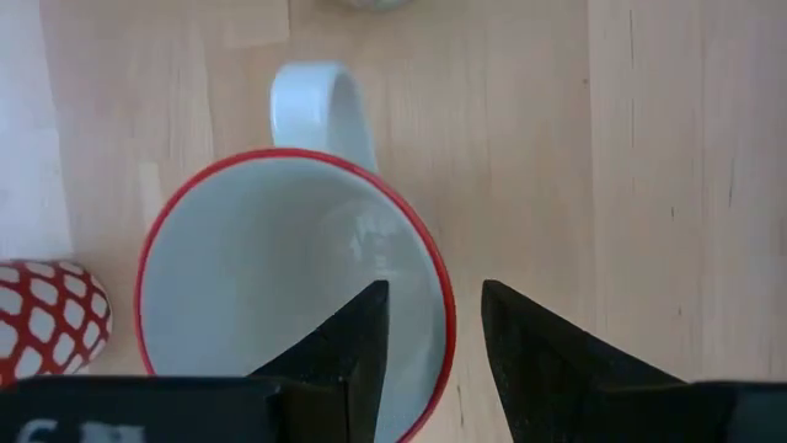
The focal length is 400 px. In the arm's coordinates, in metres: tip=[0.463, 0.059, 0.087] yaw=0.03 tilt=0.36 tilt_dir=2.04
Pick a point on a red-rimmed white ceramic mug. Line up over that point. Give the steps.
Red-rimmed white ceramic mug: at (241, 300)
Spot straight below the gripper: (433, 295)
Error right in the image: about -0.066 m
Error up in the image: about -0.007 m
Image right, in the arm's axes = (cos(yaw), sin(yaw)) = (cos(0.03), sin(0.03)) = (1.000, 0.030)
Image up, in the arm's axes = (-sin(yaw), cos(yaw)) = (-0.030, 1.000)
Move = error right * image right + error up * image up = -0.066 * (1.000, 0.030) + (-0.007) * (-0.030, 1.000) = (-0.066, -0.009) m
New position = tip + move = (0.463, 0.059) + (-0.066, -0.009) = (0.397, 0.050) m
Length of the move = sqrt((-0.066)^2 + (-0.009)^2) = 0.067 m
Lined up already (within 0.02 m)? 0.067 >= 0.02, so no
